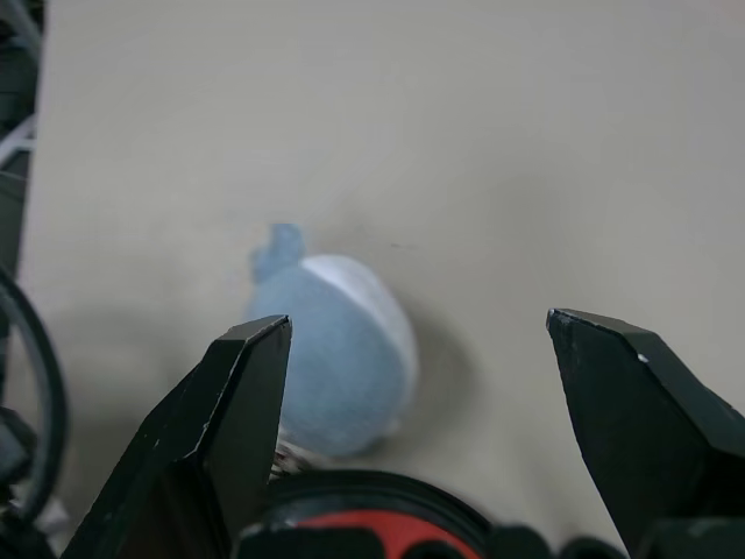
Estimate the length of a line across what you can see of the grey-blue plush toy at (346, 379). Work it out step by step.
Actual size ≈ 8.2 cm
Edges: (309, 256), (366, 446)
Size in pixels = sqrt((366 - 309)^2 + (446 - 256)^2) = 198 px
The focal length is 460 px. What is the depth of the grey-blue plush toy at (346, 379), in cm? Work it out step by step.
Depth = focal length * actual size / size in pixels = 460 * 8.2 / 198 = 19.1 cm
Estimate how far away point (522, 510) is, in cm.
18.4
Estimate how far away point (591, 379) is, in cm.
8.5
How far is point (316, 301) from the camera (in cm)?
18.2
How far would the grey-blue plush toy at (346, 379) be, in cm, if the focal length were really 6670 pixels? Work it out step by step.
Depth = focal length * actual size / size in pixels = 6670 * 8.2 / 198 = 276.2 cm
